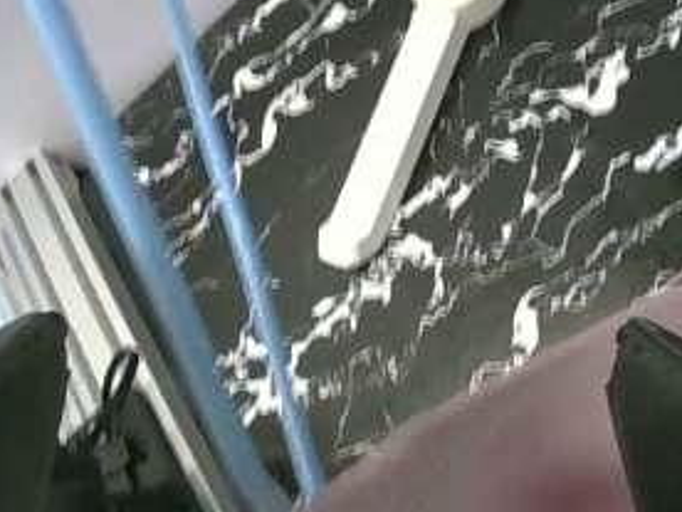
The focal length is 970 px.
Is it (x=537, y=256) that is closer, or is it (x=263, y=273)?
(x=537, y=256)

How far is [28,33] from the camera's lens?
646 mm

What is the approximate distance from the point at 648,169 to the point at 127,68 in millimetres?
386

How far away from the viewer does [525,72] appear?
560 millimetres

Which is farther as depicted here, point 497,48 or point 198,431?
point 198,431

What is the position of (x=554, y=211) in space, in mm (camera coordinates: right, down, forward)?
(118, -25, 534)

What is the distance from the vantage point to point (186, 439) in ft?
2.022

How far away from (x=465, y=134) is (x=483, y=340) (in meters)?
0.122

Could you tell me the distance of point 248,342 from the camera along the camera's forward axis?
24.07 inches

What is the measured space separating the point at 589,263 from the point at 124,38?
36.9cm

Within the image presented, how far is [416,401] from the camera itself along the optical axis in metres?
0.548

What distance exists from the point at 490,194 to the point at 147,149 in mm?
265

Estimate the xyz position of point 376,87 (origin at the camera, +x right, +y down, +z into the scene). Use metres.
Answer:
(0.022, -0.106, 0.607)

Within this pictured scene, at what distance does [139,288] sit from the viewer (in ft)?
2.221

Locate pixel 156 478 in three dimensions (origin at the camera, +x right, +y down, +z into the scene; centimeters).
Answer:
(-11.5, 13.9, 61.4)

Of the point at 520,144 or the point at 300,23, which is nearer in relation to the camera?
the point at 520,144

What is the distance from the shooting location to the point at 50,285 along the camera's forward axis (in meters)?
0.704

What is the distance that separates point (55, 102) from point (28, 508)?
616mm

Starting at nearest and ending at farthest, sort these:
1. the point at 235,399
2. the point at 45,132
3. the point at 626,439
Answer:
the point at 626,439, the point at 235,399, the point at 45,132

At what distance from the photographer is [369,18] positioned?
622 millimetres

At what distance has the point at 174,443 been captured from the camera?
0.619 meters

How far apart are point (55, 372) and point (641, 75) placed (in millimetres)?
447

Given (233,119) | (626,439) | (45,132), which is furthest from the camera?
(45,132)
